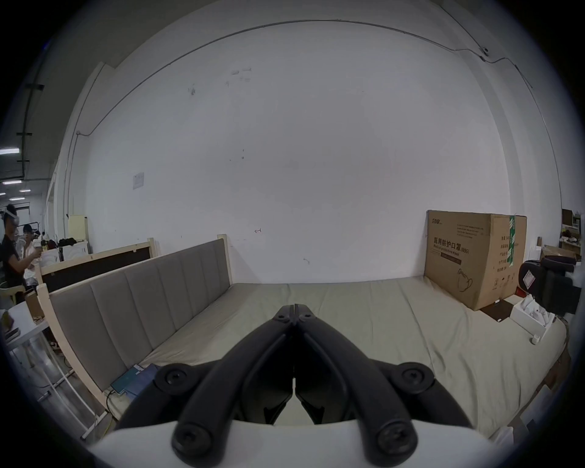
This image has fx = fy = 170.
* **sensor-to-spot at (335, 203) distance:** 1.124 metres.
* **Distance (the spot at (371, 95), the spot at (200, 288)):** 1.791 metres.
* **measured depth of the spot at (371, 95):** 0.971 metres.
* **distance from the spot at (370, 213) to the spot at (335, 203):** 0.259 metres.
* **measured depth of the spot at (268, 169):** 1.152 metres.
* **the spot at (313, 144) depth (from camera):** 1.092 metres.
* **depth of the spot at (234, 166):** 1.177 metres.
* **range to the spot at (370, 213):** 1.099 metres.
